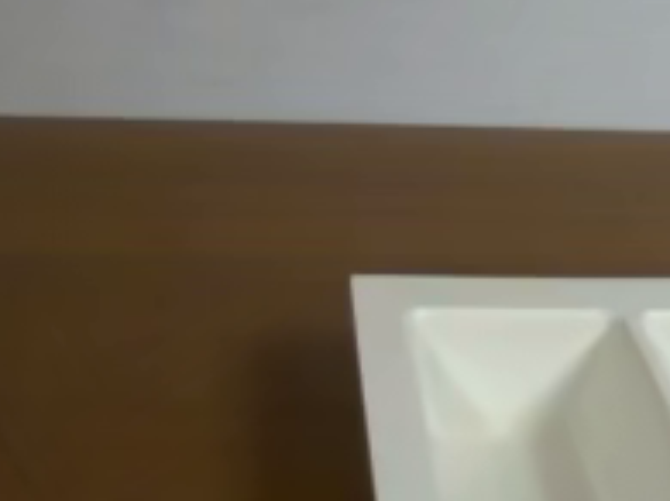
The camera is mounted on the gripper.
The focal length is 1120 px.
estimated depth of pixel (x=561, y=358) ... 15.0 inches
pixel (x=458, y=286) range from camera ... 15.2 inches
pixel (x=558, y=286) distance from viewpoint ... 15.4 inches
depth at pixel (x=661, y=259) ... 19.6 inches
